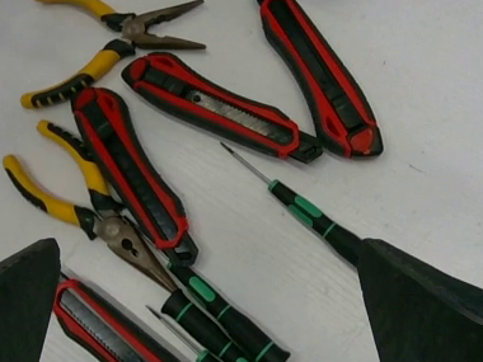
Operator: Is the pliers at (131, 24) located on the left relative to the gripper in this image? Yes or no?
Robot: yes
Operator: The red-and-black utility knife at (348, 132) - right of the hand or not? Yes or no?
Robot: yes
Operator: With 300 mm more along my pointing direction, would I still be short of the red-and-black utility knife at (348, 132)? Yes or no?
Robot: no
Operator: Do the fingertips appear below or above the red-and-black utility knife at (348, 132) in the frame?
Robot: below
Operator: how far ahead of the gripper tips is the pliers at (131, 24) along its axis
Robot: 266 mm
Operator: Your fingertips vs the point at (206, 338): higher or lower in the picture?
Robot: higher
